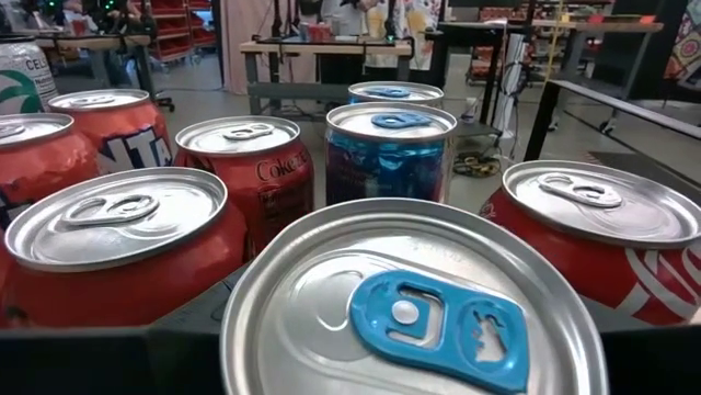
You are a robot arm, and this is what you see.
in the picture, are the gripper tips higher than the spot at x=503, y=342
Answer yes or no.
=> Yes.
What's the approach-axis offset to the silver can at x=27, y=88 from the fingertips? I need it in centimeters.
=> Roughly 12.4 cm ahead of the tips.
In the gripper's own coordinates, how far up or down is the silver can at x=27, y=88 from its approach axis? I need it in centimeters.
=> You'd move 4.1 cm up.
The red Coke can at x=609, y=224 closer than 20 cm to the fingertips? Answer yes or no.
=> yes
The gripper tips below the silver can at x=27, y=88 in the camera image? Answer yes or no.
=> Yes.
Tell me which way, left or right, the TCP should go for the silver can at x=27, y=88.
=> From what I can see, left.
